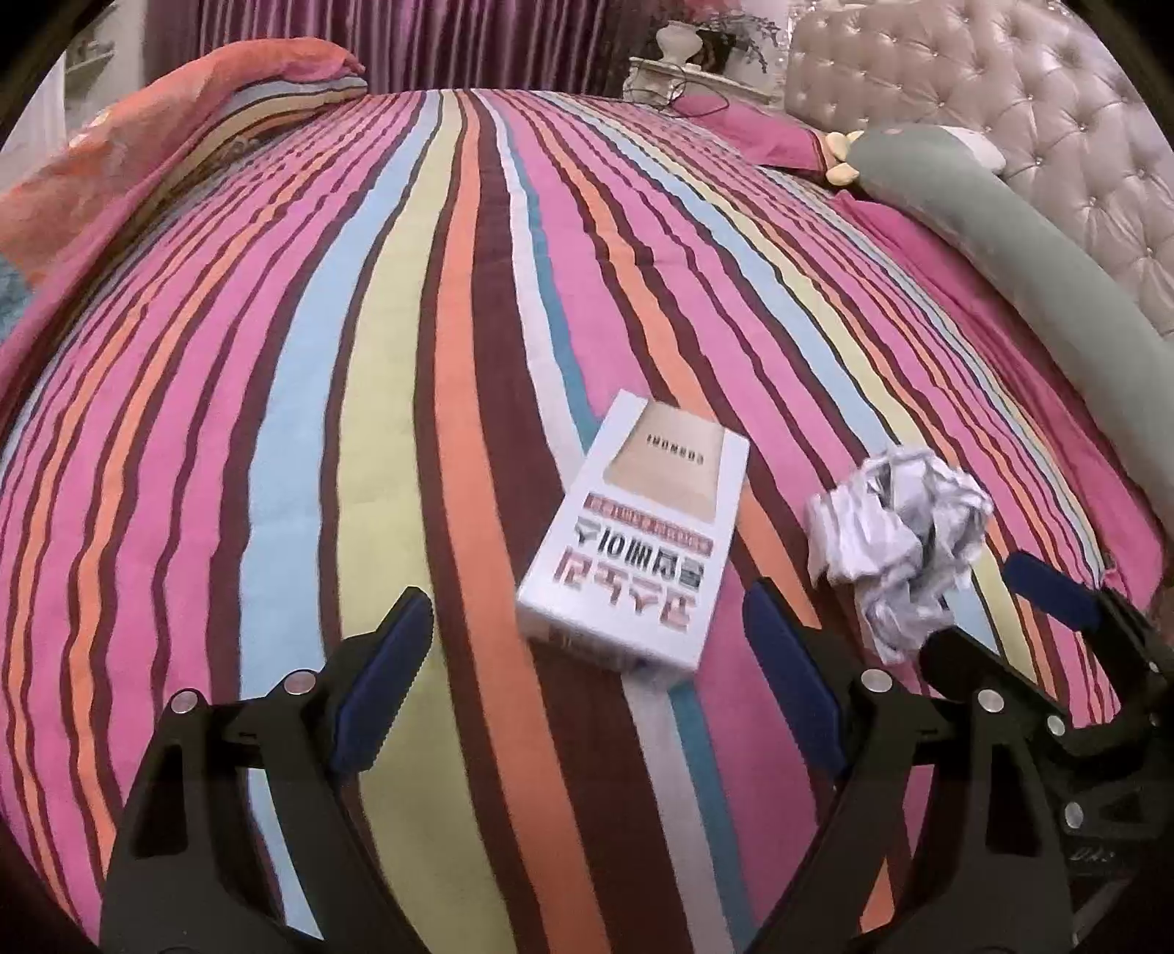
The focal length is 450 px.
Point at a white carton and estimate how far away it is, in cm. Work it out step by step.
Pixel: (621, 581)
Edge pixels: (560, 507), (724, 568)
Apparent size = √((724 − 560)² + (568 − 507)²) = 175 px
Physical size ≈ 4.5 cm
Distance from the camera = focal length × physical size / apparent size = 450 × 4.5 / 175 = 11.6 cm
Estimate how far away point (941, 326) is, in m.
0.345
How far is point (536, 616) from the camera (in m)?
0.102
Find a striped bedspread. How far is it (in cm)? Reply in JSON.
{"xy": [344, 376], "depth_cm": 16.5}
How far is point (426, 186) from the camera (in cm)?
29.3
